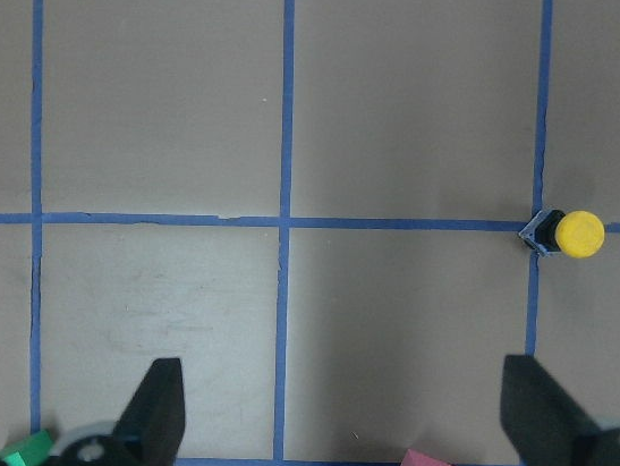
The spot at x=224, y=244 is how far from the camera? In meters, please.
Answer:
Approximately 0.500 meters
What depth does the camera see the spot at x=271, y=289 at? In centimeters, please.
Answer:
Approximately 50.2 centimeters
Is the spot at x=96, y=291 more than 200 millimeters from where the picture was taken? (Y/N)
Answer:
Y
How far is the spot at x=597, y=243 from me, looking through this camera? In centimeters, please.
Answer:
Approximately 42.2 centimeters
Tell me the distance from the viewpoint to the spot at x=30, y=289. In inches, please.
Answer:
Approximately 19.8 inches
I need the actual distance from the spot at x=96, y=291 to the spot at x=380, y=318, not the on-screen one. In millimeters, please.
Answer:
Approximately 271 millimeters
